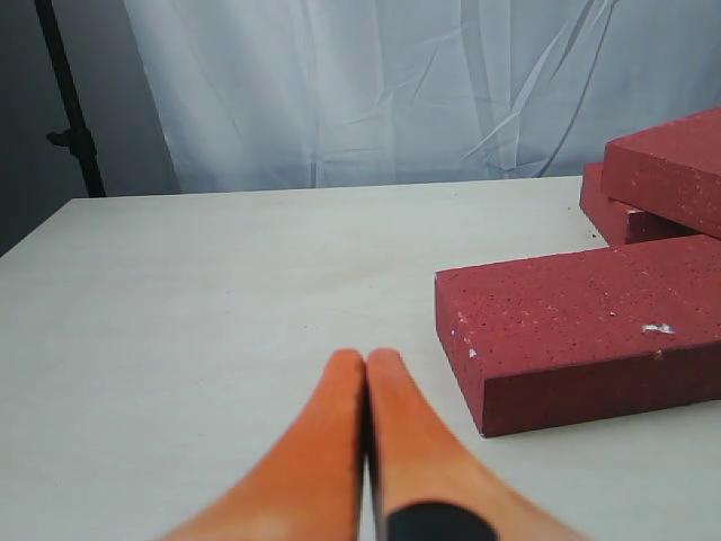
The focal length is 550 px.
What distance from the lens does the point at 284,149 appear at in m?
0.736

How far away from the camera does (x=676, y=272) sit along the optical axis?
0.396 meters

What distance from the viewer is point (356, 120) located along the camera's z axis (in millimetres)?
714

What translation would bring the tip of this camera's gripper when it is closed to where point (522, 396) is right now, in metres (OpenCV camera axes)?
(0.094, 0.057, 0.207)

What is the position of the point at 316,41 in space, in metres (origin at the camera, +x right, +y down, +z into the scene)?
(-0.051, -0.246, 0.671)

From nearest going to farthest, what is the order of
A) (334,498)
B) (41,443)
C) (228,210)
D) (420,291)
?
1. (334,498)
2. (41,443)
3. (420,291)
4. (228,210)

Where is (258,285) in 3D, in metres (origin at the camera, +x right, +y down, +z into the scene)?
(-0.092, 0.037, 0.512)

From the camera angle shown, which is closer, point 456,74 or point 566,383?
point 566,383

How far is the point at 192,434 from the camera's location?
14.20 inches

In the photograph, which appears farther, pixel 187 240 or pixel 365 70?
pixel 365 70

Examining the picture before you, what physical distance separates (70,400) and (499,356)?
0.977 feet

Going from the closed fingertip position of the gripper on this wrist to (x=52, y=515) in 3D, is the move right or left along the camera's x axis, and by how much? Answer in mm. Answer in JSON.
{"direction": "left", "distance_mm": 174}

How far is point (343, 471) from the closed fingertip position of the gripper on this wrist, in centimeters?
4.7

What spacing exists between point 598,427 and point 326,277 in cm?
26.1

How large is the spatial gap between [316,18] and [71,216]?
1.242 feet

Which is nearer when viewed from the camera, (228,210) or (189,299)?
(189,299)

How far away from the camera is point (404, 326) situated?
0.443m

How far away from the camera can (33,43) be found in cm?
70.8

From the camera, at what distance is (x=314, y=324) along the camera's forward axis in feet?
1.491

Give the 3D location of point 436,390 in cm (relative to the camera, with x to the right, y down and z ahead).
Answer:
(5.3, 9.9, 37.8)

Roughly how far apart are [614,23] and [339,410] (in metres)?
0.698

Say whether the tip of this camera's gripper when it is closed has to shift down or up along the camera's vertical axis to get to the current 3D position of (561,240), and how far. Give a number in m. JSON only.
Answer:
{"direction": "up", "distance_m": 0.036}

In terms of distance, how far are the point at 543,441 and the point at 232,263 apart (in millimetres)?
337

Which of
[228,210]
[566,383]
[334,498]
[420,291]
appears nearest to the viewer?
[334,498]

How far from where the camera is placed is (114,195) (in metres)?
0.799

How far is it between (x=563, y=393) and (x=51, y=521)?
0.301 m

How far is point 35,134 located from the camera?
0.765 metres
